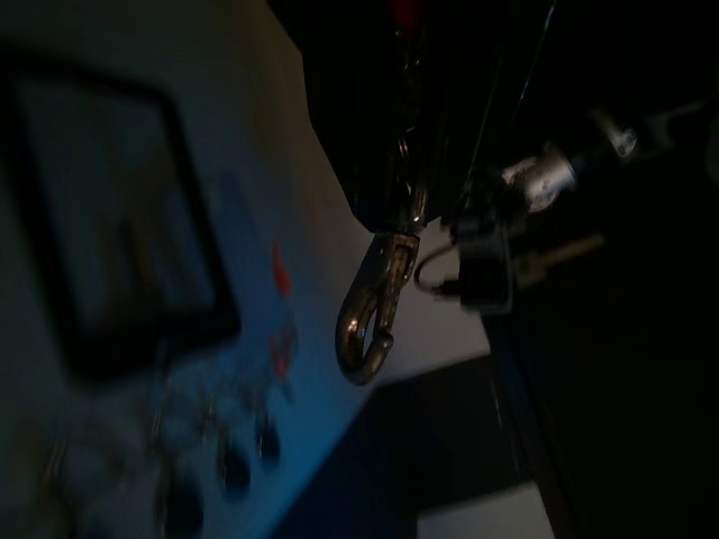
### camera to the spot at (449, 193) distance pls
approximately 84 millimeters

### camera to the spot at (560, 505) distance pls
approximately 795 millimeters

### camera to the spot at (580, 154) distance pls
approximately 419 millimeters

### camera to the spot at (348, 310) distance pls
approximately 95 millimeters

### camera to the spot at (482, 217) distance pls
approximately 397 millimeters

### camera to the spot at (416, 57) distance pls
approximately 67 millimeters

